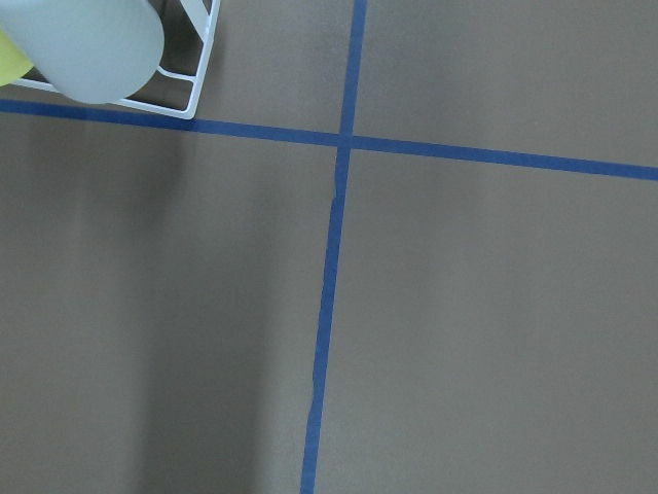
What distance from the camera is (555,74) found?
0.36m

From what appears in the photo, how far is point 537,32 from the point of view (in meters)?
0.36

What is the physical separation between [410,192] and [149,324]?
0.711 ft

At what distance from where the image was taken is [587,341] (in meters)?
0.35

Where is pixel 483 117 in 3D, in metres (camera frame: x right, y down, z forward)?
(0.116, -0.097, 0.361)

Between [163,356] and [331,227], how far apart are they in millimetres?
155

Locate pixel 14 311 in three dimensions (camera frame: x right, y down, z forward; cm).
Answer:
(-23.3, 4.9, 35.0)

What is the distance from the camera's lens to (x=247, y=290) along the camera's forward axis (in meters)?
0.35

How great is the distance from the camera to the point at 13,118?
0.36 m

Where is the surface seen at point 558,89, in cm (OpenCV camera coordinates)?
(17.4, -11.9, 36.2)

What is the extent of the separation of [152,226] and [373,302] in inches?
6.83

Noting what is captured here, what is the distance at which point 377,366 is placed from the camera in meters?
0.35

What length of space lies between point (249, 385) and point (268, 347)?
0.101 feet

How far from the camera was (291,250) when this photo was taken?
13.94 inches

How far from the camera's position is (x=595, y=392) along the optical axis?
0.35 metres

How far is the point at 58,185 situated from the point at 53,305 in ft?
0.29

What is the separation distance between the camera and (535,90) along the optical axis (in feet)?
1.19

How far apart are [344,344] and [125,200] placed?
0.20 meters
